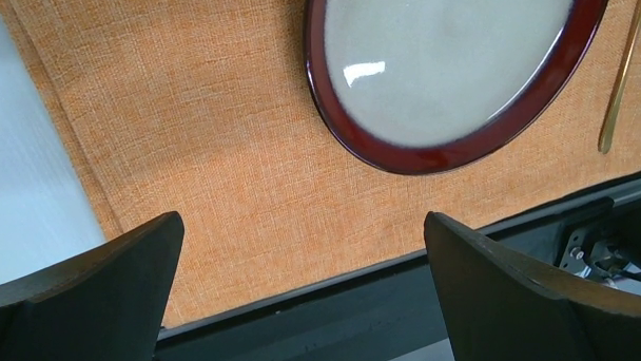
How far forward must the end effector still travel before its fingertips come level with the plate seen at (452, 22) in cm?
Looking down the gripper's axis, the fingertips are behind the plate seen at (452, 22) by 14.1 cm.
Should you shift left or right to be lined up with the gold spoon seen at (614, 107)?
The side of the gripper that the gold spoon seen at (614, 107) is on is the right.
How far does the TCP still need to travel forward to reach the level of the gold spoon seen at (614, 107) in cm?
The forward offset of the gold spoon seen at (614, 107) from the gripper's fingertips along the approach axis is 17.4 cm.
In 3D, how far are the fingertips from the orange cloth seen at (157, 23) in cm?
Straight-line range from the fingertips to the orange cloth seen at (157, 23): 12.3 cm.
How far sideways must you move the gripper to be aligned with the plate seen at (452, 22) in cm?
Measured sideways from the fingers, the position of the plate seen at (452, 22) is 8.8 cm right.
